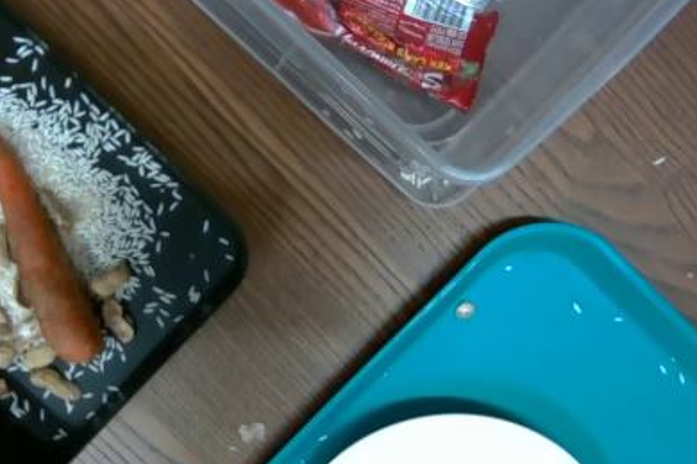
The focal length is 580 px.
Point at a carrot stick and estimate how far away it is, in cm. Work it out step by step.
Pixel: (52, 281)
Opposite edges: (14, 255), (58, 236)
Size in pixels = √((58 - 14)² + (255 - 236)²) = 48 px
Real size ≈ 2.4 cm
Distance = focal length × real size / size in pixels = 580 × 2.4 / 48 = 29.0 cm
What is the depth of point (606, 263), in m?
0.30
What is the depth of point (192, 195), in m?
0.31
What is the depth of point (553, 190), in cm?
30.6
